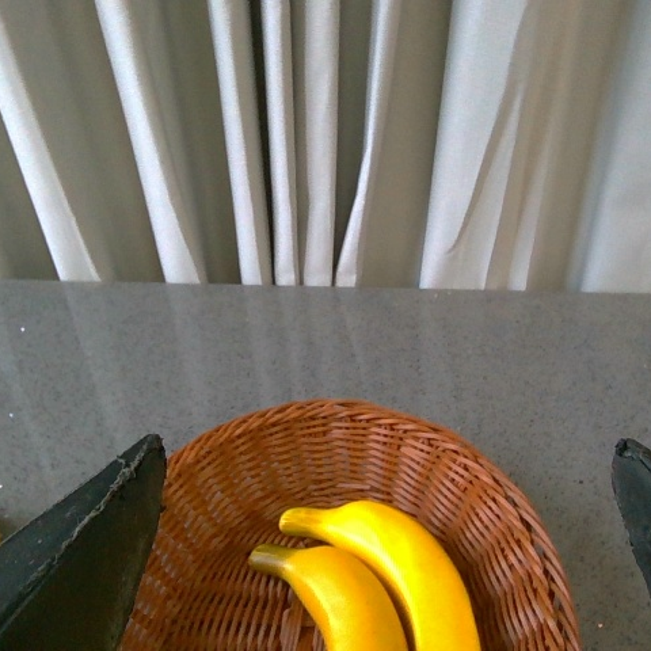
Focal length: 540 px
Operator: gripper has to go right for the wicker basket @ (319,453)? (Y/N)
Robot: N
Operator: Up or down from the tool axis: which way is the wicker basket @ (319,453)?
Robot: Down.
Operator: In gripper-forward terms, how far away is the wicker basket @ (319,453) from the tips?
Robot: Approximately 199mm.
